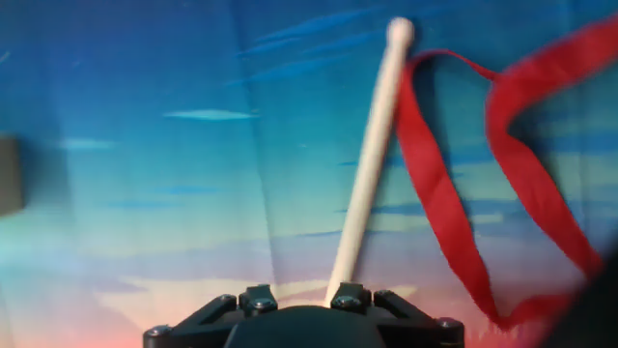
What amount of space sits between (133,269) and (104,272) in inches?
0.97

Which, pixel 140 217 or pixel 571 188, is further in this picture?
pixel 140 217

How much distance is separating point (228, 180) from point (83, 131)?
0.117 meters

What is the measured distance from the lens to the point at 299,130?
31.0 centimetres

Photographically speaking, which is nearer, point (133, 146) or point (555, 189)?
point (555, 189)

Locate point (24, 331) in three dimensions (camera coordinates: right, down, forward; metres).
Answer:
(-0.239, 0.134, 0.363)

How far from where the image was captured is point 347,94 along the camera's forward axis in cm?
30.2

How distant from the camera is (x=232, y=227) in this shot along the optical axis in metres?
0.327

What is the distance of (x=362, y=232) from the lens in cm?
31.3

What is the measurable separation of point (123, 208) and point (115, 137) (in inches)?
2.13

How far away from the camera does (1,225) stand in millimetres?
352

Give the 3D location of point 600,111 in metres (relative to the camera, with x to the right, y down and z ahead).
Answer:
(0.184, -0.037, 0.279)

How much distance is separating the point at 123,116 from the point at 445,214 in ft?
0.800

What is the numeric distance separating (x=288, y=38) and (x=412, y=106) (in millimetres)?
98

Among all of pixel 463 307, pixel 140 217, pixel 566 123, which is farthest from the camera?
pixel 140 217

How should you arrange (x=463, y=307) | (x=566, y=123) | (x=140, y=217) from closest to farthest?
(x=566, y=123)
(x=463, y=307)
(x=140, y=217)

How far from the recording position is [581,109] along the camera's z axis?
0.921 feet

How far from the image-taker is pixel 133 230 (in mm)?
338

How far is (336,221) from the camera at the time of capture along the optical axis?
0.315 meters

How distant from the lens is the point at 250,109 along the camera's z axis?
1.024 ft

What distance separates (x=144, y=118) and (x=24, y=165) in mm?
108

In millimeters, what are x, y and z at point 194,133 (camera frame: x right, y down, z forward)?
(-86, -27, 320)
